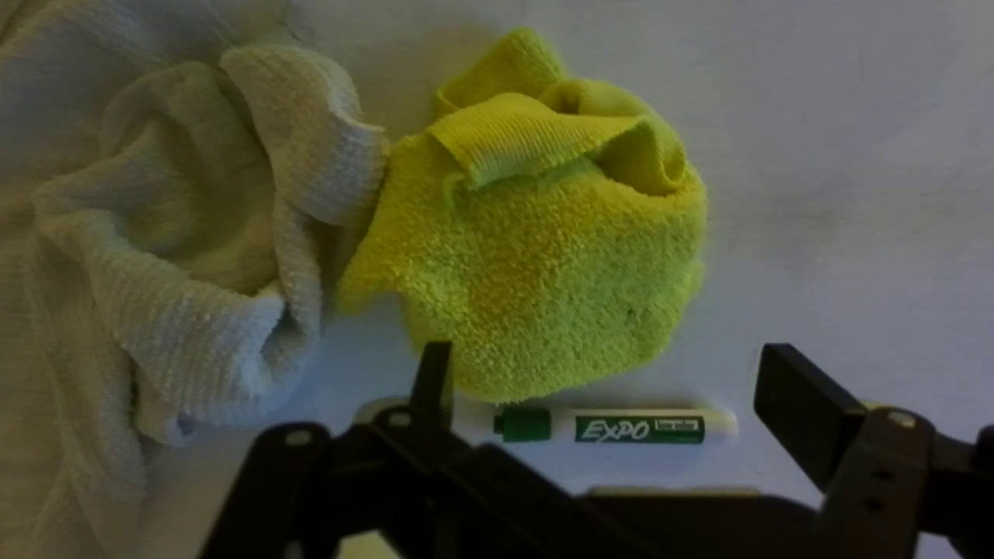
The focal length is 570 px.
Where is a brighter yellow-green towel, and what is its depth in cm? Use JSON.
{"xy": [543, 257], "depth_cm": 20.8}
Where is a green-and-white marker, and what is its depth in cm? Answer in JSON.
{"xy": [637, 427], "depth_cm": 28.5}
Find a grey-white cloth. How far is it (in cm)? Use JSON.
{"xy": [209, 335], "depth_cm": 22.0}
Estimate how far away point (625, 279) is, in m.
0.220
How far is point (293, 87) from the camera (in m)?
0.211
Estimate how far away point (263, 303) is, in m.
0.224
